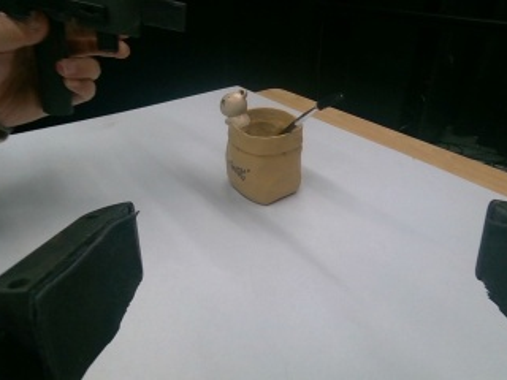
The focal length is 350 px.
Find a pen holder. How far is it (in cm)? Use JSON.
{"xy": [262, 151], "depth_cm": 32.0}
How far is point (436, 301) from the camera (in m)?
0.257
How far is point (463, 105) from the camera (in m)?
1.934
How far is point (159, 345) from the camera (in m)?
0.224
